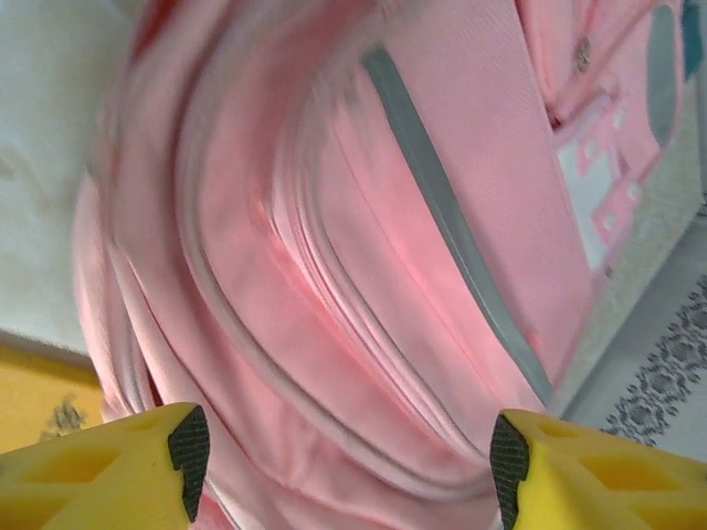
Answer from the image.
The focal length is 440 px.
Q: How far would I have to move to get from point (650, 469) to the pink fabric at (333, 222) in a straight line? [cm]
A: 11.5
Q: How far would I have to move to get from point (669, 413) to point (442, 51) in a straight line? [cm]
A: 72.9
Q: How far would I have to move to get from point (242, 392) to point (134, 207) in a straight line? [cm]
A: 7.8
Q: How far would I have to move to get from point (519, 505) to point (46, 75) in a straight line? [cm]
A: 20.4
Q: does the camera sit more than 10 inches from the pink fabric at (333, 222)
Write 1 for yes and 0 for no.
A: 0
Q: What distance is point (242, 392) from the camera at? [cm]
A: 16.5
